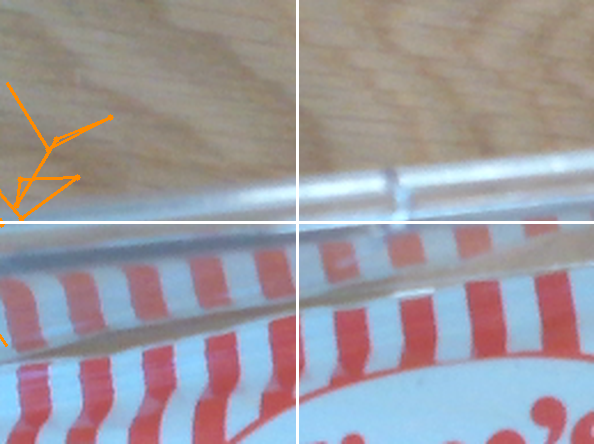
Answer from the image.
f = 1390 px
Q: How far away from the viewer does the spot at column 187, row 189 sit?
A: 0.197 metres
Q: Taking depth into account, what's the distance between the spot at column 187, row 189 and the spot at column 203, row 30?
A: 0.023 metres
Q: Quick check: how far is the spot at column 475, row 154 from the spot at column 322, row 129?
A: 0.025 metres
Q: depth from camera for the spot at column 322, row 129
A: 0.205 metres
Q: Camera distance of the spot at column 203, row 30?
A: 0.200 metres
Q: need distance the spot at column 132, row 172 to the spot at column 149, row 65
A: 0.015 metres
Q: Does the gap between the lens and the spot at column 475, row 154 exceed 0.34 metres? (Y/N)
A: N
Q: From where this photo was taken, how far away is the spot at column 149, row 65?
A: 0.197 metres
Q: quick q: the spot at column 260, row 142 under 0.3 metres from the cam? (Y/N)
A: Y
